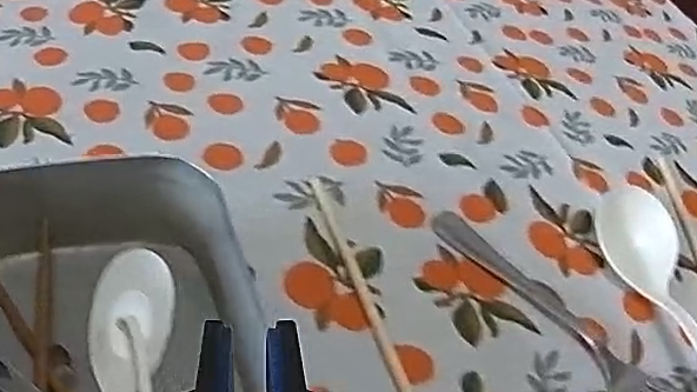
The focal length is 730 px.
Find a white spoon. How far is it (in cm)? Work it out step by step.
Pixel: (131, 306)
Edges: (87, 338), (165, 350)
Apparent size = sqrt((165 - 87)**2 + (350 - 338)**2) = 79 px
Actual size ~ 3.2 cm
Depth = focal length * actual size / apparent size = 730 * 3.2 / 79 = 29.6 cm
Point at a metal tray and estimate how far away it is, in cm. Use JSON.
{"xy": [219, 224], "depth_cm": 30.2}
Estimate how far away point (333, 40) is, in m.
0.489
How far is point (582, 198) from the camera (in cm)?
40.5
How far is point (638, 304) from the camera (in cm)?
34.7
